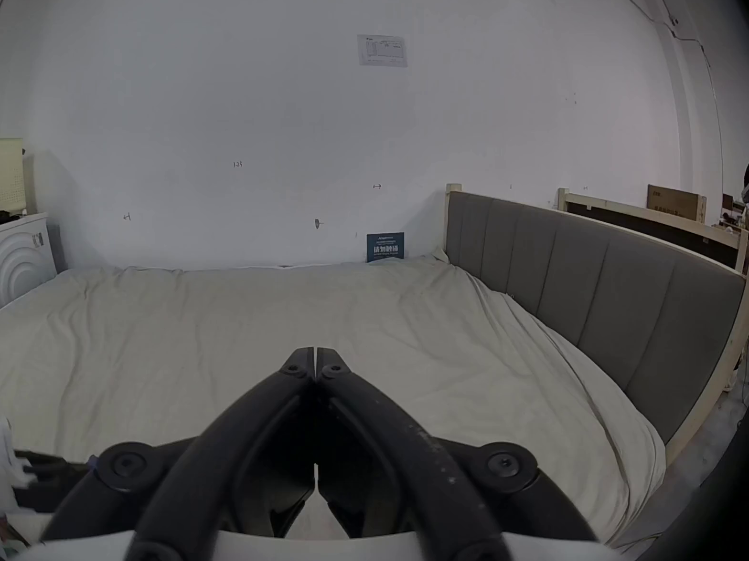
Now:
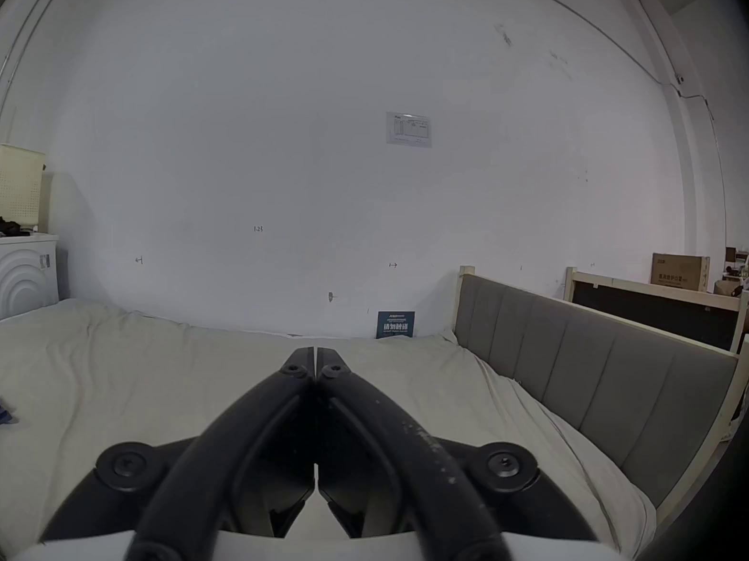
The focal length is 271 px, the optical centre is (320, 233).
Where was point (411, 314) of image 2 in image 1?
[400, 236]
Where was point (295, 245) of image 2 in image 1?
[277, 176]
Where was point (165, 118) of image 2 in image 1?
[134, 73]
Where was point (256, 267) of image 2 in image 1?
[240, 202]
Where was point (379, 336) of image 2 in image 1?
[370, 259]
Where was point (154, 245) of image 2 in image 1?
[139, 198]
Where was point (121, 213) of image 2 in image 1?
[103, 175]
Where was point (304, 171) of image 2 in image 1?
[277, 100]
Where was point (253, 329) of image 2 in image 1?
[245, 265]
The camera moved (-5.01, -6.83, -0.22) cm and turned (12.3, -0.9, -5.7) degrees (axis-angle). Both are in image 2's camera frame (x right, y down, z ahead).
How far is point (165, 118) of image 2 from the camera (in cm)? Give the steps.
In image 1: (134, 73)
Lens distortion: too large to triangulate
Depth by eye ≈ 117.6 cm
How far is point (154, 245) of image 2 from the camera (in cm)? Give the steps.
In image 1: (139, 198)
Lens distortion: too large to triangulate
Depth by eye ≈ 118.0 cm
